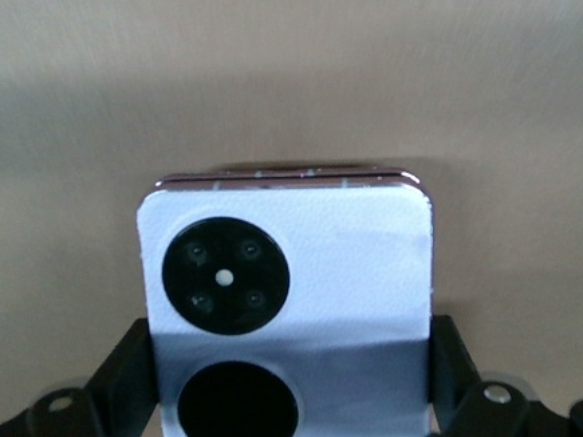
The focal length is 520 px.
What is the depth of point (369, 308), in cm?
12.7
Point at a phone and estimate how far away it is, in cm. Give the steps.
Location: (288, 275)
Opposite edges: (149, 314), (429, 314)
Size in the image = 429 − 149 = 280 px
Actual size ≈ 6.9 cm
Distance from the camera = focal length × actual size ÷ size in the image = 520 × 6.9 ÷ 280 = 12.8 cm
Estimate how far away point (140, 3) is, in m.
0.141
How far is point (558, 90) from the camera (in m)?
0.142
